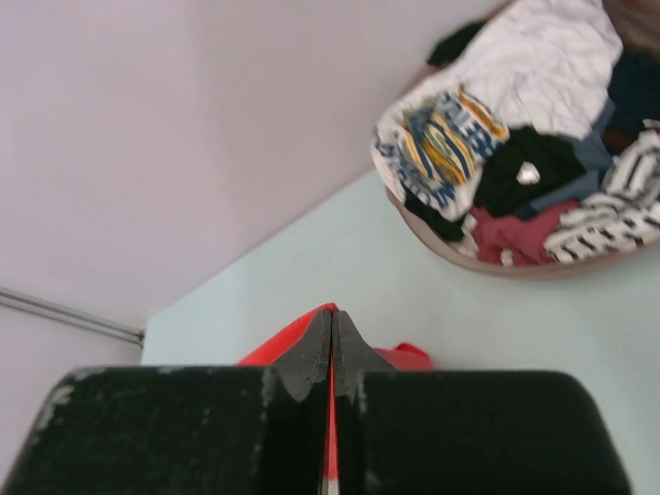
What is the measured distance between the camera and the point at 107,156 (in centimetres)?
66.2

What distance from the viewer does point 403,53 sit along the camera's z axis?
0.60m

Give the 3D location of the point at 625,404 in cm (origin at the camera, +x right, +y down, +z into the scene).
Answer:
(29.0, 13.8, 39.0)

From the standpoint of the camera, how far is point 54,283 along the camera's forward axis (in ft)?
2.94

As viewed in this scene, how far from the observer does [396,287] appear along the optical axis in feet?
2.02

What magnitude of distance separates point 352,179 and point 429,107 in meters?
0.28

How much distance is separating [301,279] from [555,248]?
1.505 feet

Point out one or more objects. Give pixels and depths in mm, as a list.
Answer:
- round basket (495,263): 464 mm

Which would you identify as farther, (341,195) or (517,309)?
(341,195)

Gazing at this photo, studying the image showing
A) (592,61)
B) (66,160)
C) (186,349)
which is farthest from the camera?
(186,349)

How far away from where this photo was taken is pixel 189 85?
0.59 m

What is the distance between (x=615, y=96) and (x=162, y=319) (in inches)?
38.98

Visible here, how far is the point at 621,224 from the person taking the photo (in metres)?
0.34

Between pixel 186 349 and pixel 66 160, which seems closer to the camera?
pixel 66 160

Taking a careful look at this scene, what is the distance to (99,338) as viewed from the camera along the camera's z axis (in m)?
1.05

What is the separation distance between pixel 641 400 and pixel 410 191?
32.0 centimetres

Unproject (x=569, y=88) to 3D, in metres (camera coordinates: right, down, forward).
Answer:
(0.282, -0.205, 0.461)

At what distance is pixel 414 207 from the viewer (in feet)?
1.65
